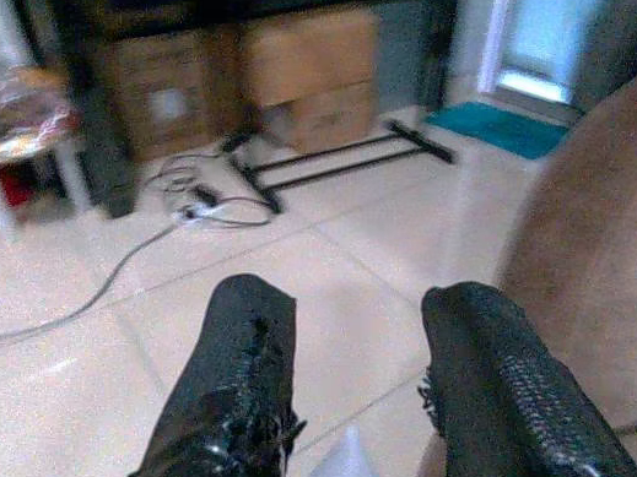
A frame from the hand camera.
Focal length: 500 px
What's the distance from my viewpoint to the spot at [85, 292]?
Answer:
about 118.4 centimetres
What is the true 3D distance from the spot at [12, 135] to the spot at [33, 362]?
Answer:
about 57.9 centimetres
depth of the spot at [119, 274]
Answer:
about 123.7 centimetres
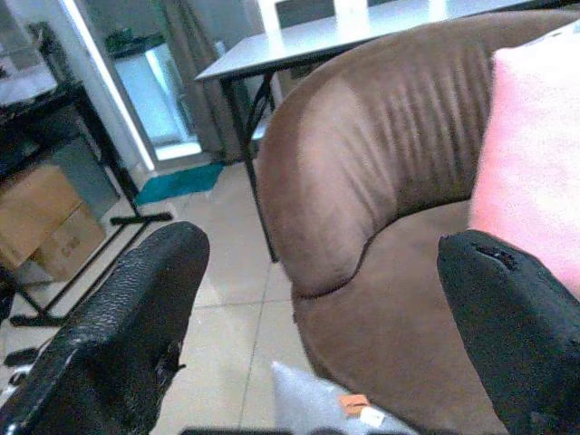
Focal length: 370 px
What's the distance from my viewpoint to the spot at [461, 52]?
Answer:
about 78.7 centimetres
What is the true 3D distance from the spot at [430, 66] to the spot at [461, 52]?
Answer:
about 7.3 centimetres
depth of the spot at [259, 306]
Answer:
about 124.6 centimetres
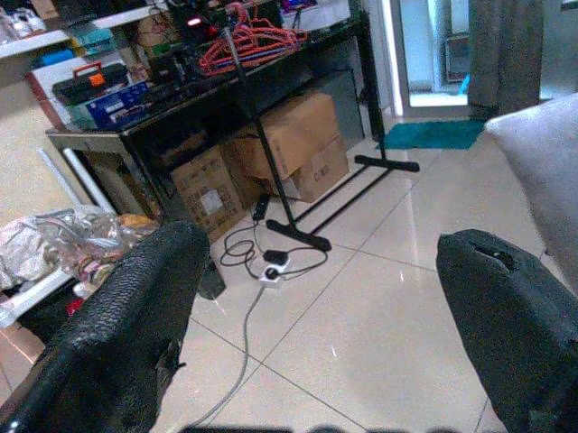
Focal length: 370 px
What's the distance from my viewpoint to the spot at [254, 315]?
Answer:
about 126.6 centimetres
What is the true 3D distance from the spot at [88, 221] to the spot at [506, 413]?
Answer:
about 137.3 centimetres
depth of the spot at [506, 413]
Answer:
about 7.5 centimetres
